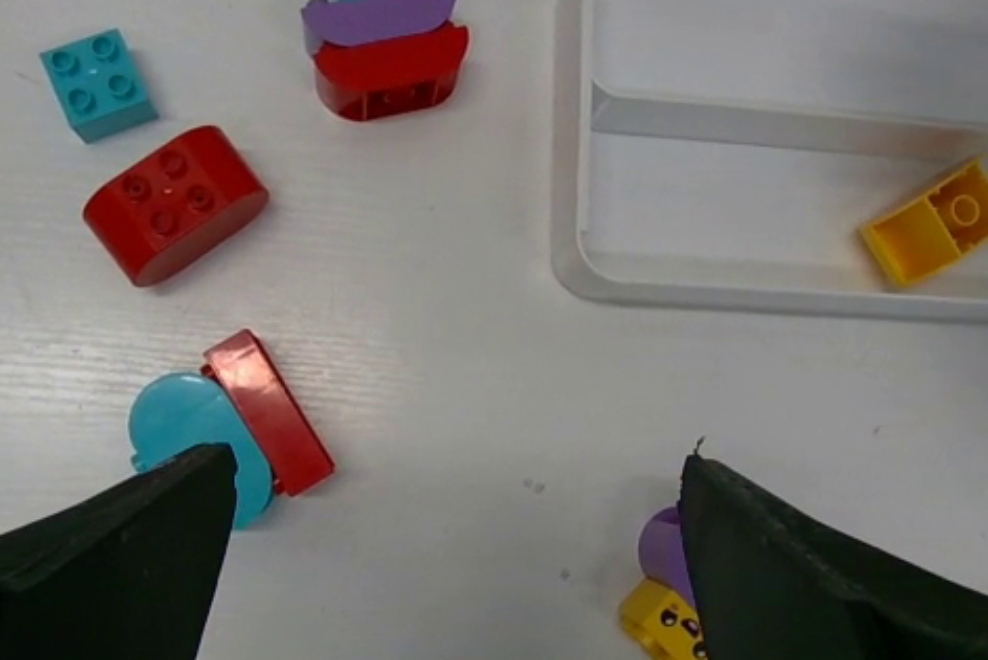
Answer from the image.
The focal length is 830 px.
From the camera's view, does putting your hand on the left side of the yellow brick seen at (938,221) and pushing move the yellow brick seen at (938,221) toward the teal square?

No

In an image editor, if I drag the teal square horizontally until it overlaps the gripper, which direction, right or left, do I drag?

Right

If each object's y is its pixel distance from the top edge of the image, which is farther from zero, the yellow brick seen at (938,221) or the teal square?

The yellow brick

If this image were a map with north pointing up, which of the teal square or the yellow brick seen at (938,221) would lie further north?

The teal square

